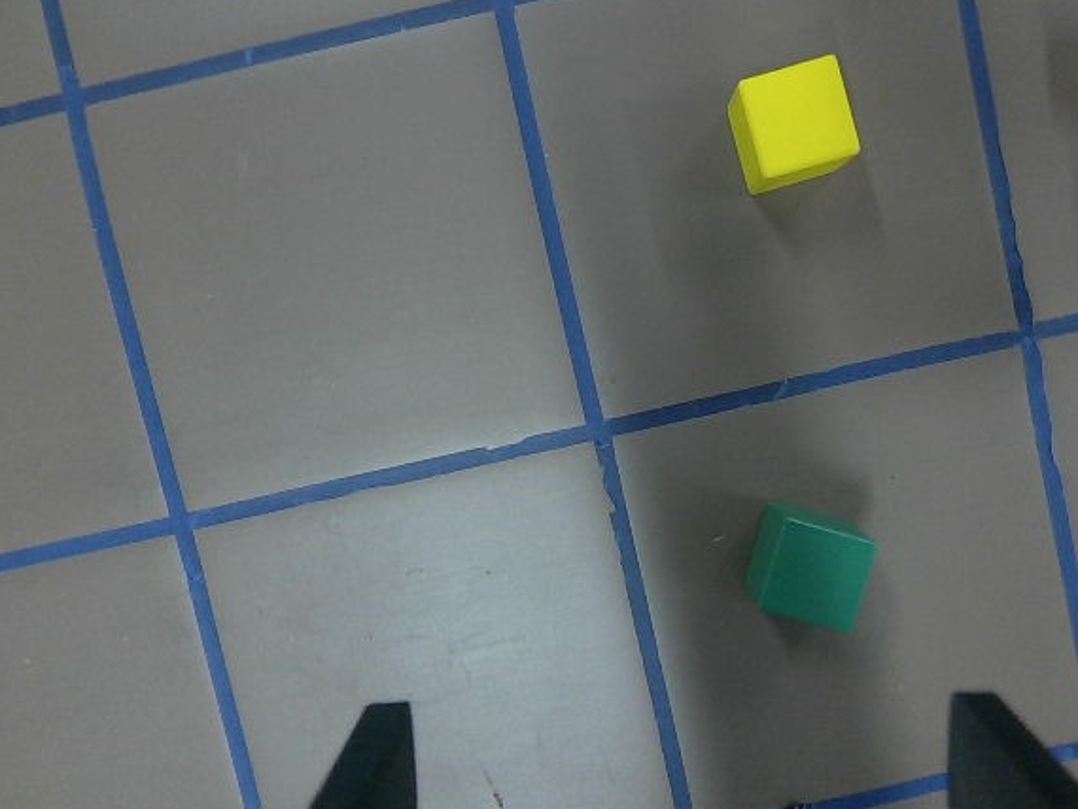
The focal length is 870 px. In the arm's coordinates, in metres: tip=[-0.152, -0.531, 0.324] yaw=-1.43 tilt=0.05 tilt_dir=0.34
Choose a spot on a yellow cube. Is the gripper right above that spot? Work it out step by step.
Yellow cube: pixel (787, 114)
Spot straight below the gripper: (635, 469)
Error right in the image ≈ 0.074 m
Error up in the image ≈ 0.181 m
Image right, in the arm's axes = (cos(yaw), sin(yaw)) = (cos(-1.43), sin(-1.43)) = (0.140, -0.990)
Image up, in the arm's axes = (-sin(yaw), cos(yaw)) = (0.990, 0.140)
Move = error right × image right + error up × image up = 0.074 × (0.140, -0.990) + 0.181 × (0.990, 0.140) = (0.190, -0.048) m
Target = tip + move = (-0.152, -0.531) + (0.190, -0.048) = (0.038, -0.579) m
Distance to move = √(0.190² + (-0.048)²) = 0.196 m
Lined up (within 0.02 m)? 0.196 ≥ 0.02, so no
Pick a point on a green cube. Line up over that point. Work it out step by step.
Green cube: pixel (810, 573)
Spot straight below the gripper: (635, 469)
Error right in the image ≈ 0.087 m
Error up in the image ≈ -0.046 m
Image right, in the arm's axes = (cos(yaw), sin(yaw)) = (cos(-1.43), sin(-1.43)) = (0.140, -0.990)
Image up, in the arm's axes = (-sin(yaw), cos(yaw)) = (0.990, 0.140)
Move = error right × image right + error up × image up = 0.087 × (0.140, -0.990) + (-0.046) × (0.990, 0.140) = (-0.033, -0.093) m
Target = tip + move = (-0.152, -0.531) + (-0.033, -0.093) = (-0.185, -0.624) m
Distance to move = √((-0.033)² + (-0.093)²) = 0.099 m
Lined up before moving (within 0.02 m)? 0.099 ≥ 0.02, so no
